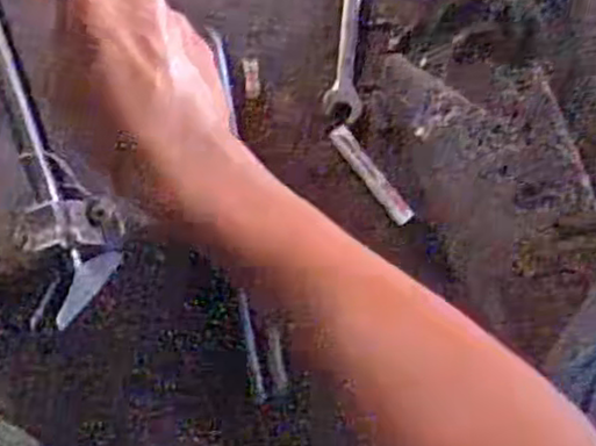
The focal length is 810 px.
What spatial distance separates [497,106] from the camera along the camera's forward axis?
0.645 metres

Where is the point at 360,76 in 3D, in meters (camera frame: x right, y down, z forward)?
(0.055, -0.128, 0.698)

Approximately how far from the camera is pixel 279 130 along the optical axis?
0.701 metres

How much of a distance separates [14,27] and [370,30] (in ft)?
0.944

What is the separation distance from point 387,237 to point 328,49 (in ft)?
0.568

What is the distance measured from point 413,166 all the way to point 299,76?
0.421 ft

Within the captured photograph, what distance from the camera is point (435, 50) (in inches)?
26.83

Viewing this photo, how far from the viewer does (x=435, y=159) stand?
0.663m

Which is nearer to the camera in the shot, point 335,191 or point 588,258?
point 588,258

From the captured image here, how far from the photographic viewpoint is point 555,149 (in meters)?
0.649

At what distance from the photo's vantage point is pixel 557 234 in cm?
63.3

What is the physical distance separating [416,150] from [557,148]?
116mm

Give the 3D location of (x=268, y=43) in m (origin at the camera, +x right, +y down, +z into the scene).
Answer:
(-0.025, -0.157, 0.705)

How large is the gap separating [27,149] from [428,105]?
31.1cm

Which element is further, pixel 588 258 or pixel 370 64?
pixel 370 64

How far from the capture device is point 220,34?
702 mm

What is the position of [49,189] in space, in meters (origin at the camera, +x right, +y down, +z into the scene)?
(-0.172, -0.024, 0.582)

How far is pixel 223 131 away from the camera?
1.273 feet

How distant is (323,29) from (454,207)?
7.72 inches

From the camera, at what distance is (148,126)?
38.4 cm
